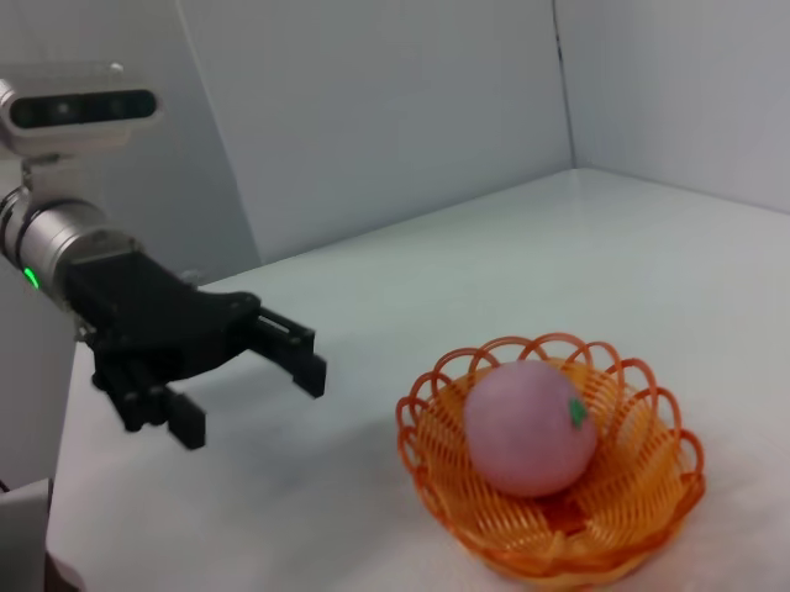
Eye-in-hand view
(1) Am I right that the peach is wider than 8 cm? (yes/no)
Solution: No.
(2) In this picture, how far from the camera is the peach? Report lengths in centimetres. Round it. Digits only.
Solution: 33
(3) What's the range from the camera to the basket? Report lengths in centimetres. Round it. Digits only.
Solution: 33
